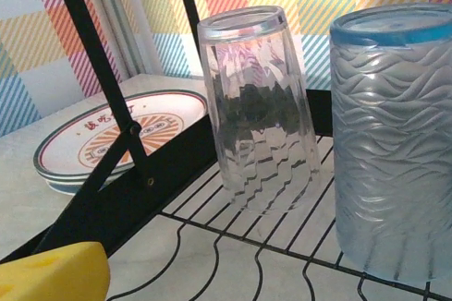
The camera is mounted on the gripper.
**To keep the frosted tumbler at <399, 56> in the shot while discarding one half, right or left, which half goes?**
Left

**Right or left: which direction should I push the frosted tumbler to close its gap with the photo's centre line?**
Left

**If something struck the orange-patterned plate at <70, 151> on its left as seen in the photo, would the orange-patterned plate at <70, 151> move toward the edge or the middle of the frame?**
The middle

